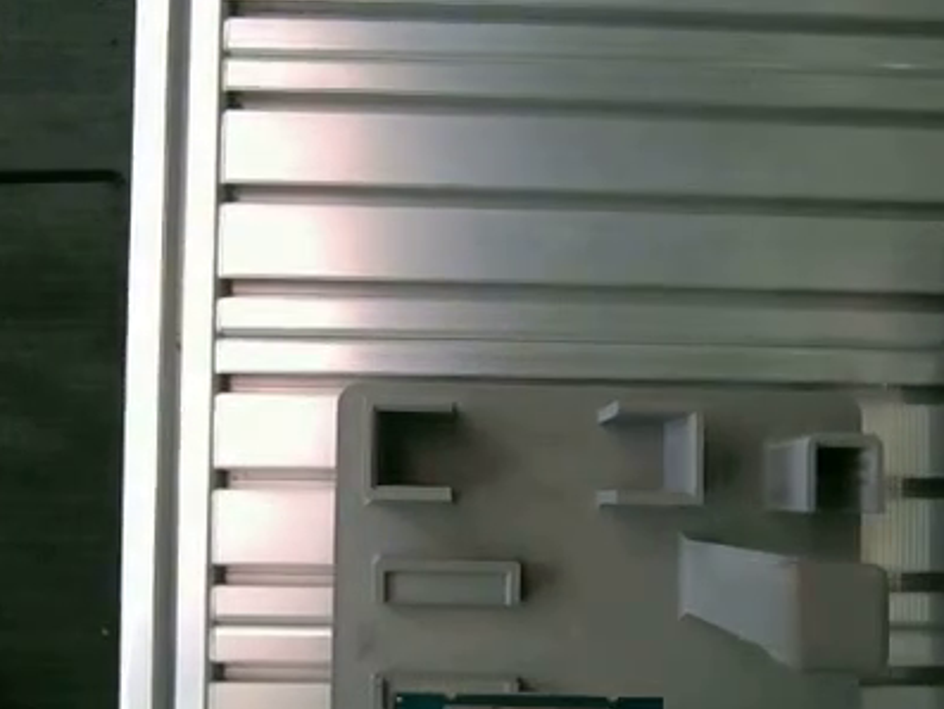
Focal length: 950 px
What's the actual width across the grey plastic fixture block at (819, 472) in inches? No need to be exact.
approximately 2 inches
